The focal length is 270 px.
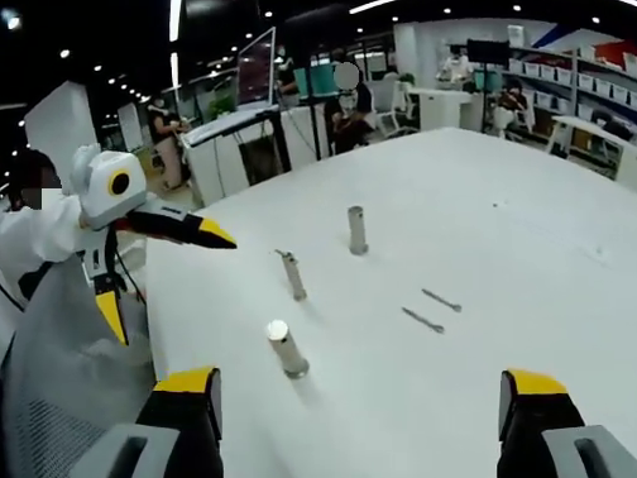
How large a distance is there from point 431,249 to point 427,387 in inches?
7.96

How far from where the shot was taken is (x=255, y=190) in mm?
643

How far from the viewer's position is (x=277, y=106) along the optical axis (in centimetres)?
66.0

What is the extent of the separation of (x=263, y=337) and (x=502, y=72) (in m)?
5.549

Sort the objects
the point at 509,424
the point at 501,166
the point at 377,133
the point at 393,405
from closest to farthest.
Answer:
the point at 509,424, the point at 393,405, the point at 501,166, the point at 377,133

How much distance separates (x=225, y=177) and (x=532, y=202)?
203.4 centimetres

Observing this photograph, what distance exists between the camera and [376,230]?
407 mm

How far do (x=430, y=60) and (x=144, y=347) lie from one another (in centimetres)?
588.0

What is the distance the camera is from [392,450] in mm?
154

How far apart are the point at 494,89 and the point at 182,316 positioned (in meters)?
4.300

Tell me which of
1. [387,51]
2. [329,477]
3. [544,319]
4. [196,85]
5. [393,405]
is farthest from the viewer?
[387,51]

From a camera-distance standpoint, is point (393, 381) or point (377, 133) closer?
point (393, 381)

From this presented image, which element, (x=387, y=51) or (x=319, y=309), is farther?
(x=387, y=51)

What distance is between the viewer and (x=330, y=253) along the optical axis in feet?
1.243

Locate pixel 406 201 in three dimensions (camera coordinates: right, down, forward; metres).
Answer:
(0.159, -0.070, 0.472)

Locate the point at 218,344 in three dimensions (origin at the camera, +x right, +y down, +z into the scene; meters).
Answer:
(-0.117, 0.117, 0.275)

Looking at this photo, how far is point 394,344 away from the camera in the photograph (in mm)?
239

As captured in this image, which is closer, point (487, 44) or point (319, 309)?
point (319, 309)

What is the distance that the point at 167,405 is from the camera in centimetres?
9.6

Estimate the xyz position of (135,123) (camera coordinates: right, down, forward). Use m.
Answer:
(-3.410, -2.154, 3.776)

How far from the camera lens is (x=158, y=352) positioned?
10.80 inches

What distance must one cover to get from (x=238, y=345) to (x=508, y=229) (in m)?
0.422

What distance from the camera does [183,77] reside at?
3.931 m
